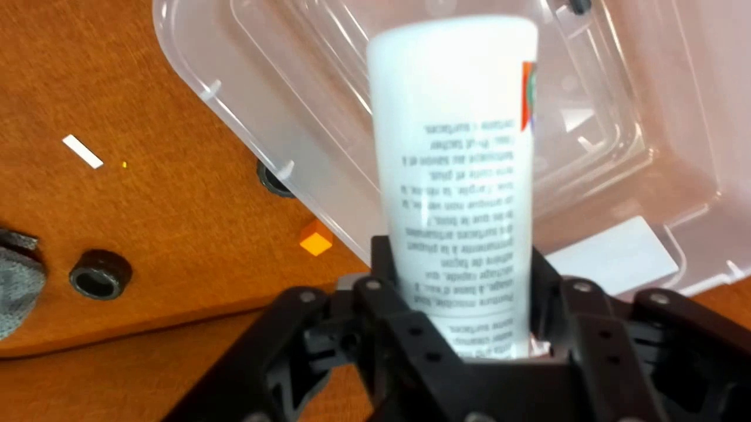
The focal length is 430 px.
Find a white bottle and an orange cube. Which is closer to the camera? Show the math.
White bottle: pixel (454, 176), depth ≈ 12.3 cm
Orange cube: pixel (316, 237), depth ≈ 49.6 cm
Comparison: 12.3 < 49.6
Closer: white bottle
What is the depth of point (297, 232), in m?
0.51
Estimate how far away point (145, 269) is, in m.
0.55
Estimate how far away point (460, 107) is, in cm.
11.8
